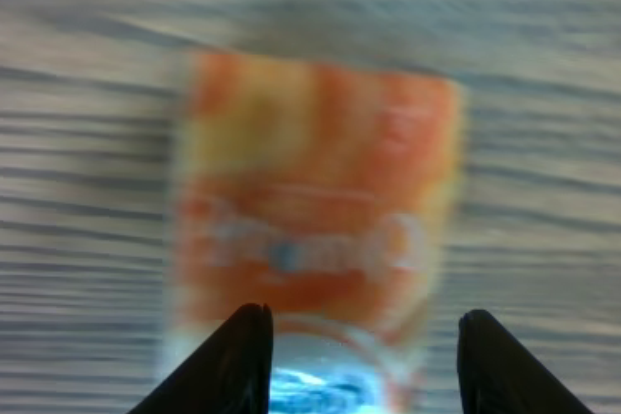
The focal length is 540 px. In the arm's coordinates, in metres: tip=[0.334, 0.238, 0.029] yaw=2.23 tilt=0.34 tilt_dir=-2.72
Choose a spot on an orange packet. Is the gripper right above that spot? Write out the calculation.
Orange packet: pixel (317, 146)
Where the gripper would land: (361, 291)
Error right in the image: about -0.010 m
Error up in the image: about 0.030 m
Image right, in the arm's axes = (cos(yaw), sin(yaw)) = (cos(2.23), sin(2.23)) = (-0.612, 0.790)
Image up, in the arm's axes = (-sin(yaw), cos(yaw)) = (-0.790, -0.612)
Move = error right * image right + error up * image up = -0.010 * (-0.612, 0.790) + 0.030 * (-0.790, -0.612) = (-0.018, -0.026) m
New position = tip + move = (0.334, 0.238) + (-0.018, -0.026) = (0.316, 0.212) m
Length of the move = sqrt((-0.018)^2 + (-0.026)^2) = 0.032 m
Lined up (within 0.02 m)? 0.032 >= 0.02, so no
